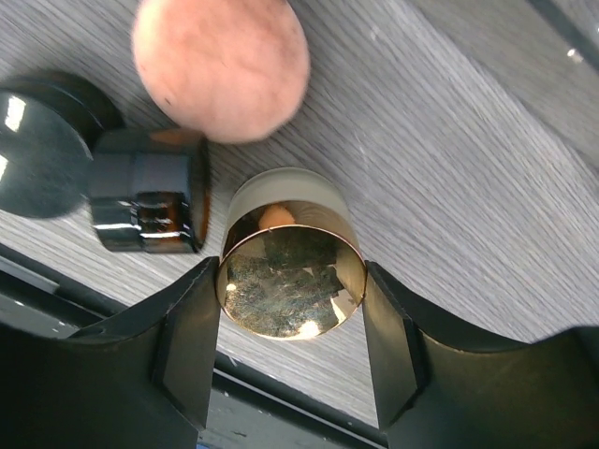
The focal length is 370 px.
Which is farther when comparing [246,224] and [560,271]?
[560,271]

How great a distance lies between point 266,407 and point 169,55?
0.740 feet

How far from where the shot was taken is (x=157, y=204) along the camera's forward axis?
11.5 cm

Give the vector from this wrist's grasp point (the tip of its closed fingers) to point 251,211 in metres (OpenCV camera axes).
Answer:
(-0.015, -0.022, -0.018)

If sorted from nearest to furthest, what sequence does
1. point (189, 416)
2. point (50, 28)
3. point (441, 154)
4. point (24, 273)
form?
1. point (189, 416)
2. point (50, 28)
3. point (441, 154)
4. point (24, 273)

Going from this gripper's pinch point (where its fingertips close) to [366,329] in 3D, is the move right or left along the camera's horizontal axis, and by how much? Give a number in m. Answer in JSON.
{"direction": "right", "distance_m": 0.027}

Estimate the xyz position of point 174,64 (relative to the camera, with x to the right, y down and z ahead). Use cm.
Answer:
(-4.2, -5.4, 12.2)

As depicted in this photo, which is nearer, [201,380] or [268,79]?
[201,380]

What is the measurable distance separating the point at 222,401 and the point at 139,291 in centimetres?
10.4

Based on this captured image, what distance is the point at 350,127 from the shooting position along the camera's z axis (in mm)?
151

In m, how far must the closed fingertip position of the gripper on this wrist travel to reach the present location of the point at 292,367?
0.107

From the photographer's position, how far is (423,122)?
0.152 metres

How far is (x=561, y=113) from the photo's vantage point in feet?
0.504

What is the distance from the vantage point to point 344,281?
12.9cm

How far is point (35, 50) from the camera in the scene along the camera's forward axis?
0.420 ft

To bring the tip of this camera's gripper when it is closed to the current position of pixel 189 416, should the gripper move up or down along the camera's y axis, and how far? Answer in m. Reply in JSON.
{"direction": "down", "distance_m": 0.033}

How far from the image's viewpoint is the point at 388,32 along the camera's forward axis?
0.133 metres

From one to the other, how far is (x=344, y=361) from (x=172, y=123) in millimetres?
171

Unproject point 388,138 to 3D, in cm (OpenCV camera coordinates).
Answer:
(3.7, -3.6, 15.4)

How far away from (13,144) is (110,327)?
76mm

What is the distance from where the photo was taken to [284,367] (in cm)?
22.8

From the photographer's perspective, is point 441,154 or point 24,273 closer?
point 441,154

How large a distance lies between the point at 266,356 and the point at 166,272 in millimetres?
82

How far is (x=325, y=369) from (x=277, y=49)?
188mm

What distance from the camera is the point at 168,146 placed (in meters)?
0.120

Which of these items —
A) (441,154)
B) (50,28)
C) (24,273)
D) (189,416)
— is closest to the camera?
(189,416)

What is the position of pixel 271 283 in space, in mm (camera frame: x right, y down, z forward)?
(-10, 21, 128)
